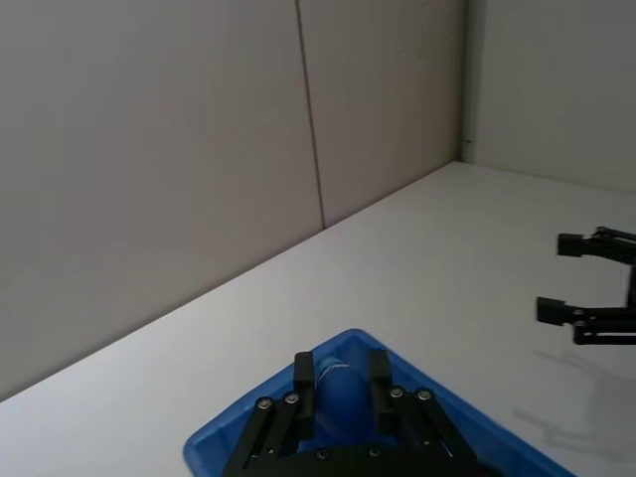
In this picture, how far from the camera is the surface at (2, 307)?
39.2 cm
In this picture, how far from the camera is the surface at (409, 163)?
82.1 cm
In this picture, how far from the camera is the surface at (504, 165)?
84.9 cm
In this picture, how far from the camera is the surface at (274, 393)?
30.9 cm
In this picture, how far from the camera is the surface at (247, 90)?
51.8 cm
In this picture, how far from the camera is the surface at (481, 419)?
27.3 cm
